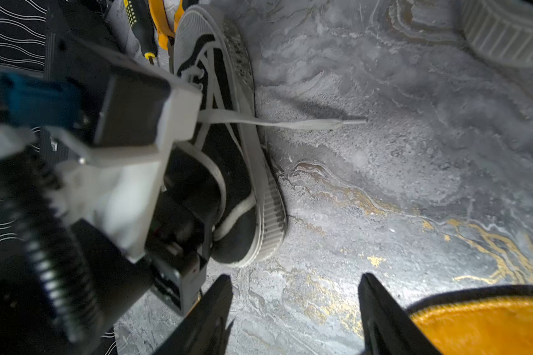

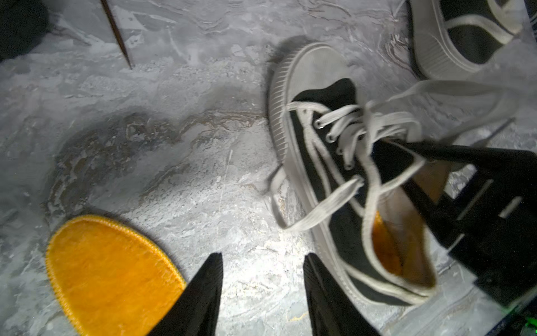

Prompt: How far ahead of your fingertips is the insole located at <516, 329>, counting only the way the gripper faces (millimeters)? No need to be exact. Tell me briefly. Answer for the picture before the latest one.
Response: Around 8 millimetres forward.

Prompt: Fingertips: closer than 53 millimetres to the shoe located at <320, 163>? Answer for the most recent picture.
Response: No.

